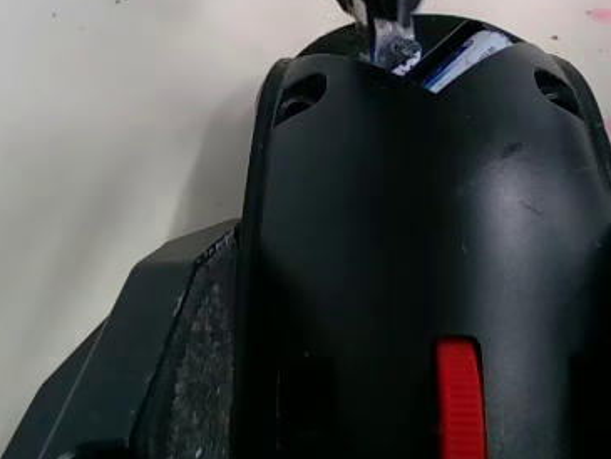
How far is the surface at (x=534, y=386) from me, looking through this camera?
Approximately 76mm
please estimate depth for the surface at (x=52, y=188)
Approximately 131mm
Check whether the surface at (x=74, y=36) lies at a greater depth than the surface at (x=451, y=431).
Yes
